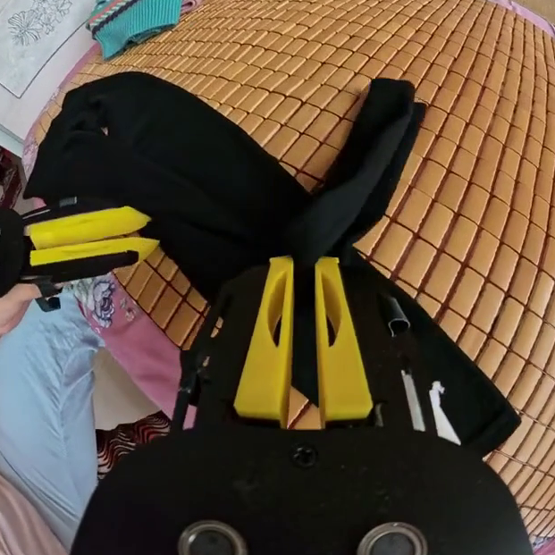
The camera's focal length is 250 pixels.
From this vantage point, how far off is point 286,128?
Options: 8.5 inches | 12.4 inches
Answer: 8.5 inches
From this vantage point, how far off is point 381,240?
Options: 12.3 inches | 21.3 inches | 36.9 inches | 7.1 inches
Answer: 7.1 inches
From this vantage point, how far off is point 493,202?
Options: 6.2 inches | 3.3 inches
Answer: 6.2 inches
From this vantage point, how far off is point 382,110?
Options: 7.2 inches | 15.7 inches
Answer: 7.2 inches
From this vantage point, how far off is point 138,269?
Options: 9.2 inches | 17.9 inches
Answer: 9.2 inches
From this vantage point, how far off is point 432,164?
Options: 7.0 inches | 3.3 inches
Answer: 7.0 inches
